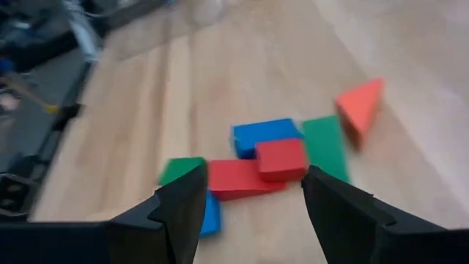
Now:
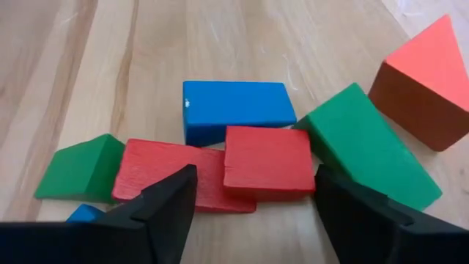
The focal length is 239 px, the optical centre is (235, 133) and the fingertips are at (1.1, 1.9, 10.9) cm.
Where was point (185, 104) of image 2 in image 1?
[236, 139]
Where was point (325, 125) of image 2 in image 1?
[311, 136]
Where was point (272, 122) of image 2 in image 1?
[284, 138]
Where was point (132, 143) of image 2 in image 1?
[213, 162]
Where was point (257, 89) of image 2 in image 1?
[275, 121]
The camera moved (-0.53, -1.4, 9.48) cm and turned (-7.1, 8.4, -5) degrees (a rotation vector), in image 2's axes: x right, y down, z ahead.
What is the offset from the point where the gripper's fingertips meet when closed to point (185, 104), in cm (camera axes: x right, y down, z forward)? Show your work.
In image 1: (236, 139)
Lens distortion: small
With the camera's turn undone = (236, 139) rotated by (7.1, -8.4, 5) degrees = (201, 108)
Parallax in x = 201 - 185 = 16 px
Pixels from centre = 201 - 235 = -34 px
Depth = (focal length * move right - pixels from centre * move ahead) / parallax = (239 * (-0.53) - (-34) * 9.48) / 16 = (-126.67 - (-322.32)) / 16 = 195.65 / 16 = 12.2 cm
Right of the camera = (x - centre x) * depth / focal length = (185 - 235) * 12.2 / 239 = -2.6 cm
Down from the camera = (y - centre y) * depth / focal length = (104 - 133) * 12.2 / 239 = -1.5 cm
Offset = (right, down, depth) - fingertips = (-2.6, -1.5, 12.2) - (1.1, 1.9, 10.9) = (-3.7, -3.4, 1.3) cm
Would closing now pinch that exact spot? no
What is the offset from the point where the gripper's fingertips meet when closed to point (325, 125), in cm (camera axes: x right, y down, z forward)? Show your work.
In image 1: (311, 136)
Lens distortion: small
With the camera's turn undone = (311, 136) rotated by (7.1, -8.4, 5) degrees = (275, 112)
Parallax in x = 275 - 325 = -50 px
Pixels from centre = 275 - 235 = 40 px
Depth = (focal length * move right - pixels from centre * move ahead) / parallax = (239 * (-0.53) - 40 * 9.48) / (-50) = (-126.67 - 379.2) / (-50) = -505.87 / (-50) = 10.1 cm
Right of the camera = (x - centre x) * depth / focal length = (325 - 235) * 10.1 / 239 = 3.8 cm
Down from the camera = (y - centre y) * depth / focal length = (125 - 133) * 10.1 / 239 = -0.3 cm
Offset = (right, down, depth) - fingertips = (3.8, -0.3, 10.1) - (1.1, 1.9, 10.9) = (2.7, -2.2, -0.8) cm
Would closing now pinch that exact spot? no
